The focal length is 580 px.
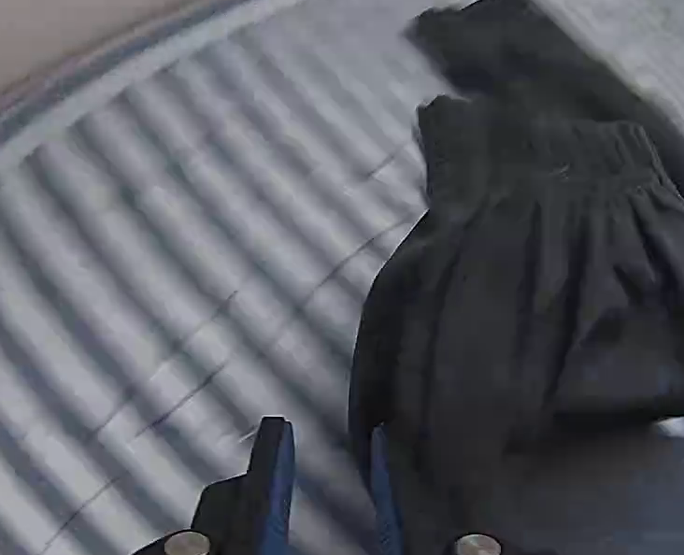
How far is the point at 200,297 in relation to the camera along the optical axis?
0.686 feet

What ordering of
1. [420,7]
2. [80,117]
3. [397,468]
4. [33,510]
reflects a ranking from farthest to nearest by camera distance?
[420,7]
[80,117]
[33,510]
[397,468]

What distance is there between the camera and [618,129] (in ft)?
0.942

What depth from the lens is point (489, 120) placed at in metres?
0.278

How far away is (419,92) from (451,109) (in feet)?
0.063

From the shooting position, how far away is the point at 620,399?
21.1cm

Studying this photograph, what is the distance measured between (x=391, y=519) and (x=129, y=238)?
0.162m

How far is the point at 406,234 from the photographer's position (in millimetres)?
242

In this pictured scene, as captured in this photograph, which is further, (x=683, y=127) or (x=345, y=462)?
(x=683, y=127)

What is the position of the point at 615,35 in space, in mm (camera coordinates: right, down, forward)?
(206, -182, 371)

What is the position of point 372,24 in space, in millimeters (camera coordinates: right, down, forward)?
(17, -139, 297)

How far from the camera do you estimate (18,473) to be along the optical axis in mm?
164

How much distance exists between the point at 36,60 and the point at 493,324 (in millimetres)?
238

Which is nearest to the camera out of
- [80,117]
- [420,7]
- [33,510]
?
[33,510]

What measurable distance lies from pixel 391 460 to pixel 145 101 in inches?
7.75

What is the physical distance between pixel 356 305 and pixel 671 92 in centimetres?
32.6

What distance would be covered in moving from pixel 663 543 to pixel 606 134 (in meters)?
0.211

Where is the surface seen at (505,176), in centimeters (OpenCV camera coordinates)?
(7.6, -4.7, 25.8)

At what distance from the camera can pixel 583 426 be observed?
0.215 metres

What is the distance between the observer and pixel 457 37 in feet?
1.017

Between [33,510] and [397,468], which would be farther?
[33,510]

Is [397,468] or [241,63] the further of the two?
[241,63]

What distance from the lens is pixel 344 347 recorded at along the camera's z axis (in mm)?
219
